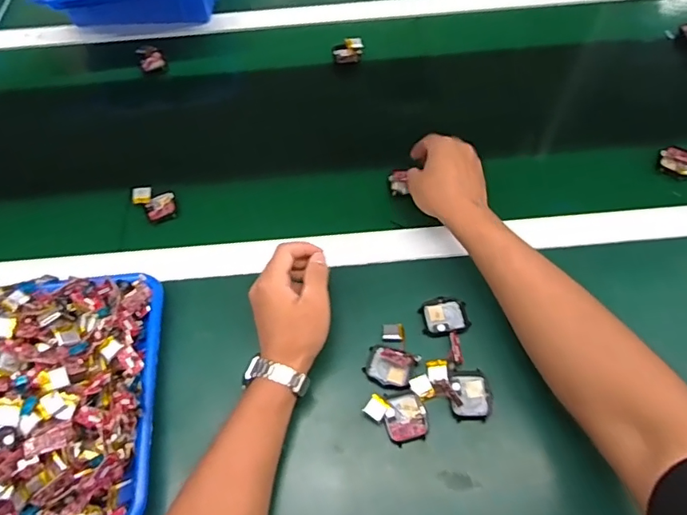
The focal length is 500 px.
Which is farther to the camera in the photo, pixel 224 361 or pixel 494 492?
pixel 224 361

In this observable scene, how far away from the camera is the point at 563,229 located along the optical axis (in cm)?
69.3

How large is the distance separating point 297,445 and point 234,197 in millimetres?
311

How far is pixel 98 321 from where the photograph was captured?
1.629ft

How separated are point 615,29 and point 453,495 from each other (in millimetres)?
735

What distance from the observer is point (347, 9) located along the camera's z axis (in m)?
0.828

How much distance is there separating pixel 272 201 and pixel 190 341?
206 millimetres

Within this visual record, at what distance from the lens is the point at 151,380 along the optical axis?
1.540 feet

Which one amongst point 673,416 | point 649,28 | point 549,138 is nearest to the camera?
point 673,416

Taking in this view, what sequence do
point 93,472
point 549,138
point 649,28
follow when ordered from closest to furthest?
point 93,472
point 649,28
point 549,138

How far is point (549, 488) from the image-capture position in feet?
1.428

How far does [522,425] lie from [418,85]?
0.763 m

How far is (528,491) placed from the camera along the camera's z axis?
1.425 feet

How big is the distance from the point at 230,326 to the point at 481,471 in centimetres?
28.1

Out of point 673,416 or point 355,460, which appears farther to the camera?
point 355,460

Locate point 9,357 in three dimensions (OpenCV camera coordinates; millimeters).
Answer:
(-288, 87, 436)

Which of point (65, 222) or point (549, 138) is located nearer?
point (65, 222)

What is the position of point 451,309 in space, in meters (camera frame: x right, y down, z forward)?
(0.111, 0.054, 0.518)

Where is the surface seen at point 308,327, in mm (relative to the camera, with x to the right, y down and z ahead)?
(-31, 62, 449)

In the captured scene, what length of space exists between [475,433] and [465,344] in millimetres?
84

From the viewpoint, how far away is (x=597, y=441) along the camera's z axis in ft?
1.292

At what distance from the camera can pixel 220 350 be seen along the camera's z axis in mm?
524

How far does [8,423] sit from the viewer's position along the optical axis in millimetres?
414
